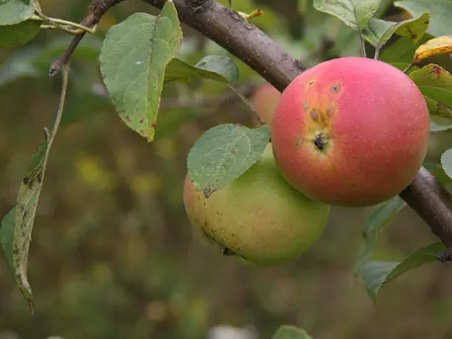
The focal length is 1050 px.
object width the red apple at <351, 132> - 66mm
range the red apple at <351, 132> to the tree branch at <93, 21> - 134mm
